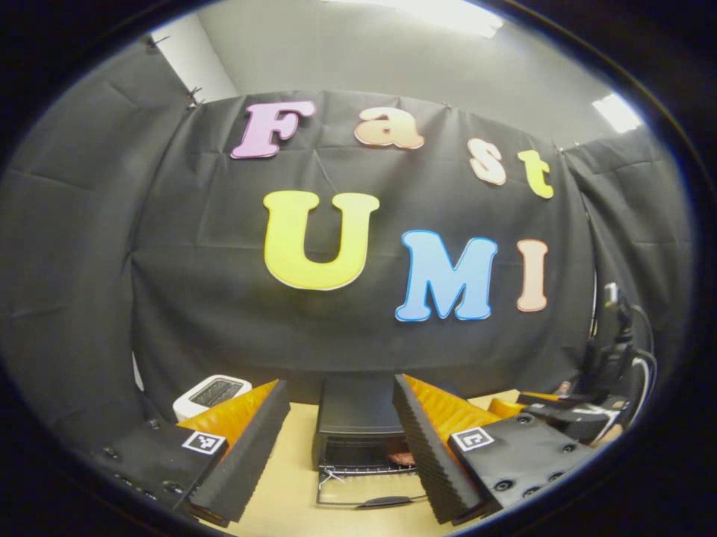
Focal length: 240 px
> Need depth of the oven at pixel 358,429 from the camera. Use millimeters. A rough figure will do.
approx. 342 millimetres
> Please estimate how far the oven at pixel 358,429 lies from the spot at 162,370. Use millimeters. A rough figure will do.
approx. 770 millimetres
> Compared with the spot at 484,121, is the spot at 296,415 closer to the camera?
yes
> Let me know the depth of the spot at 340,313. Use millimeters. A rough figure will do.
approx. 697 millimetres
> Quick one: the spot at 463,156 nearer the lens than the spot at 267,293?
no
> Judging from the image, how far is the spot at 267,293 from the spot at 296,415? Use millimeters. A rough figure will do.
approx. 453 millimetres
